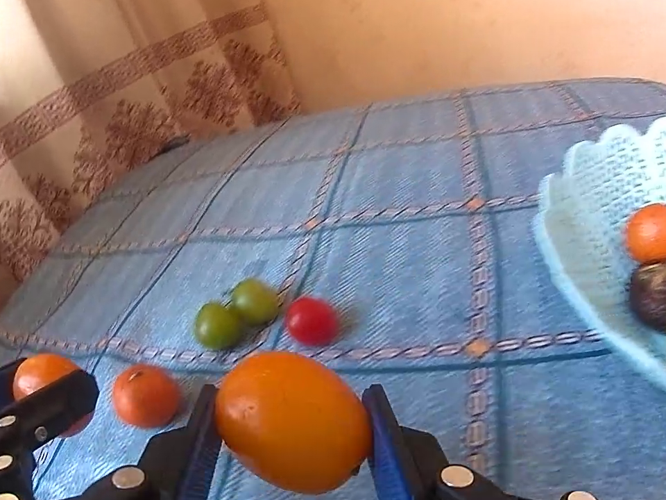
Q1. Depth estimate for the red tomato at (311, 319), please. Round it.
A1. Approximately 23 cm.

Q2. I'm wondering how far the red tomato at (311, 319) is from the orange fruit at (291, 419). Round it.
A2. It comes to 13 cm.

Q3. I'd like the distance from the camera to the orange fruit at (291, 419). Round it.
A3. Around 10 cm.

